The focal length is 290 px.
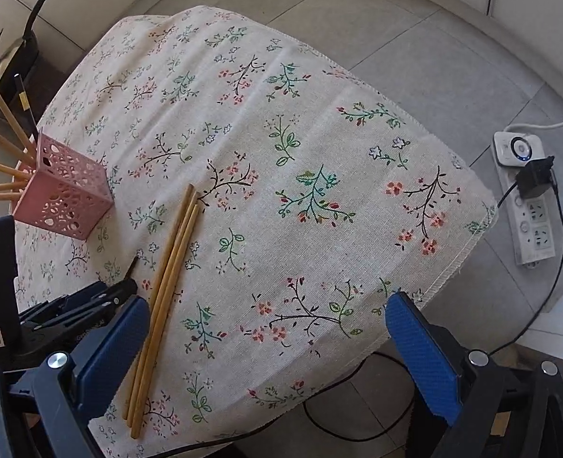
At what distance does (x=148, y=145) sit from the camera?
0.278 m

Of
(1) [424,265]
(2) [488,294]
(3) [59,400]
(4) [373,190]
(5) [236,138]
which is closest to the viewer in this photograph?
(3) [59,400]

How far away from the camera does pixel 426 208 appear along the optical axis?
176 mm

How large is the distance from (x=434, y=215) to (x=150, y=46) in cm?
42.2

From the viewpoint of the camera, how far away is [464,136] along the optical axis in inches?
16.51

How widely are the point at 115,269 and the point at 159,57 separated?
0.918 ft

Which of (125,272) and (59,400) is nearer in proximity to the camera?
(59,400)

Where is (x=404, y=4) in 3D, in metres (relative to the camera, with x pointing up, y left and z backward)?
(0.540, -0.308, -0.511)

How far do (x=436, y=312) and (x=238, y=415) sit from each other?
33.4cm

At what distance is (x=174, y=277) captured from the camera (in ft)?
0.753

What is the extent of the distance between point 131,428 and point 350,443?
346 millimetres

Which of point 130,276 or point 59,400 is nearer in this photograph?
point 59,400

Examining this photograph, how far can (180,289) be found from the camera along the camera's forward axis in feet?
0.750

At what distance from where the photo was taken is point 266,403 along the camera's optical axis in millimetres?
185

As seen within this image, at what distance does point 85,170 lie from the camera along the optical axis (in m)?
0.266

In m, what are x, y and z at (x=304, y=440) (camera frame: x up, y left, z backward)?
(-0.357, -0.042, -0.402)

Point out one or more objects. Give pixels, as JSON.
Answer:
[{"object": "white power strip", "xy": [533, 233]}]

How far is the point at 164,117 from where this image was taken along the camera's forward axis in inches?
11.06
